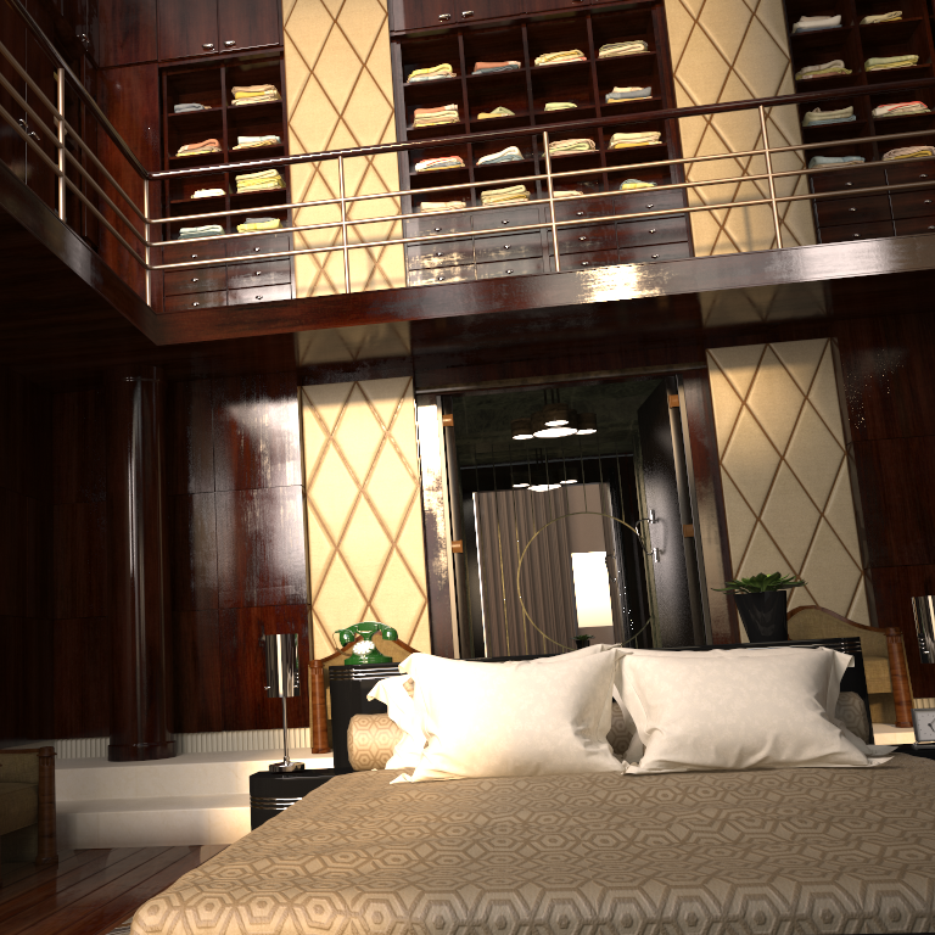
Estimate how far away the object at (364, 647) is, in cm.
338.6
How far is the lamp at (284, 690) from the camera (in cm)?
314.6
